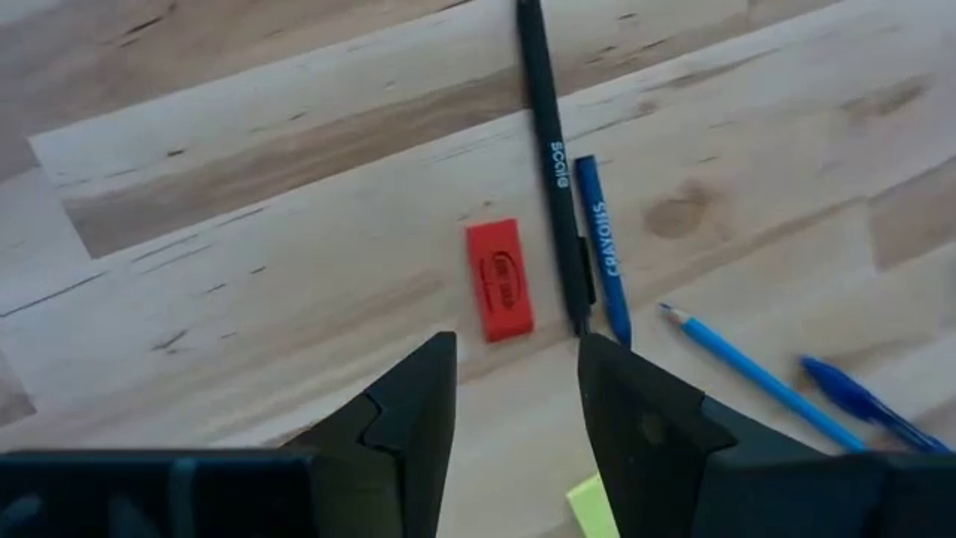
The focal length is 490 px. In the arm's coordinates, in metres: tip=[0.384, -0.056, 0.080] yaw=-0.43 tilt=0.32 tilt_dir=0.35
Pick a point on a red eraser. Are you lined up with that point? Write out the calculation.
Red eraser: at (501, 280)
Spot straight below the gripper: (456, 293)
Gap right in the picture ≈ 0.017 m
Gap up in the picture ≈ 0.006 m
Picture right, in the arm's axes = (cos(yaw), sin(yaw)) = (cos(-0.43), sin(-0.43)) = (0.909, -0.417)
Picture up, in the arm's axes = (-sin(yaw), cos(yaw)) = (0.417, 0.909)
Move = gap right * picture right + gap up * picture up = 0.017 * (0.909, -0.417) + 0.006 * (0.417, 0.909) = (0.018, -0.002) m
Goal = tip + move = (0.384, -0.056) + (0.018, -0.002) = (0.402, -0.058) m
Distance to move = sqrt(0.018^2 + (-0.002)^2) = 0.018 m
Lined up (within 0.02 m)? 0.018 < 0.02, so yes
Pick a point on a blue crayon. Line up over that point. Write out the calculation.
Blue crayon: at (601, 250)
Spot straight below the gripper: (456, 293)
Gap right in the picture ≈ 0.061 m
Gap up in the picture ≈ 0.017 m
Picture right, in the arm's axes = (cos(yaw), sin(yaw)) = (cos(-0.43), sin(-0.43)) = (0.909, -0.417)
Picture up, in the arm's axes = (-sin(yaw), cos(yaw)) = (0.417, 0.909)
Move = gap right * picture right + gap up * picture up = 0.061 * (0.909, -0.417) + 0.017 * (0.417, 0.909) = (0.063, -0.010) m
Goal = tip + move = (0.384, -0.056) + (0.063, -0.010) = (0.447, -0.066) m
Distance to move = sqrt(0.063^2 + (-0.010)^2) = 0.064 m
Lined up to begin with (within 0.02 m)? 0.064 >= 0.02, so no
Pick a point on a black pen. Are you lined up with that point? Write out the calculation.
Black pen: at (544, 150)
Spot straight below the gripper: (456, 293)
Gap right in the picture ≈ 0.035 m
Gap up in the picture ≈ 0.057 m
Picture right, in the arm's axes = (cos(yaw), sin(yaw)) = (cos(-0.43), sin(-0.43)) = (0.909, -0.417)
Picture up, in the arm's axes = (-sin(yaw), cos(yaw)) = (0.417, 0.909)
Move = gap right * picture right + gap up * picture up = 0.035 * (0.909, -0.417) + 0.057 * (0.417, 0.909) = (0.056, 0.037) m
Goal = tip + move = (0.384, -0.056) + (0.056, 0.037) = (0.440, -0.019) m
Distance to move = sqrt(0.056^2 + 0.037^2) = 0.067 m
Lined up (within 0.02 m)? 0.067 >= 0.02, so no
